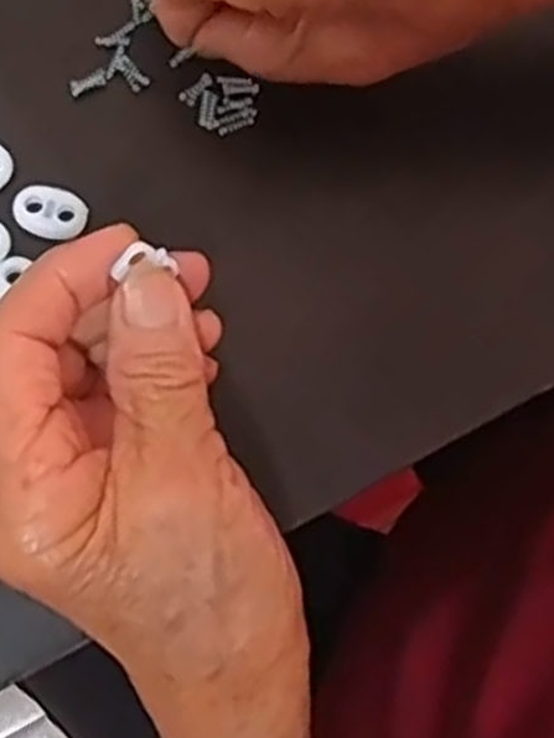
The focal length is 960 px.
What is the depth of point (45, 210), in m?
0.294
